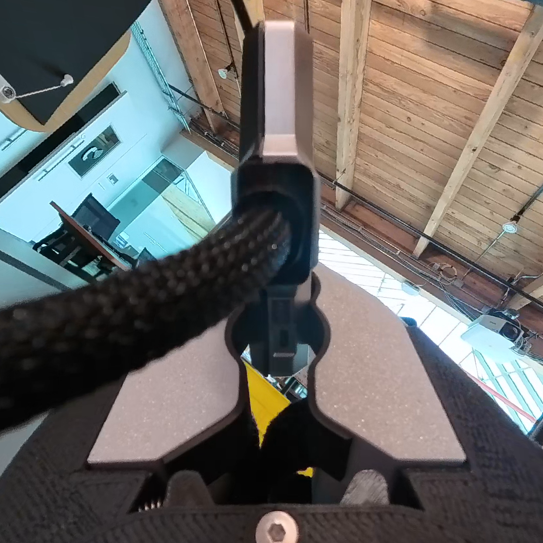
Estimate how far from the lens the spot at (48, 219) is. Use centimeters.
504.9
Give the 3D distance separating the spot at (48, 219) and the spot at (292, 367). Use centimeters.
588.1
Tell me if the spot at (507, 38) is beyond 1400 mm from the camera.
yep
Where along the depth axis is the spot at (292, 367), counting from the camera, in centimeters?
10.8
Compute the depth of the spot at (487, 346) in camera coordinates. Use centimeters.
372.3
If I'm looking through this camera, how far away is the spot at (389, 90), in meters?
3.316
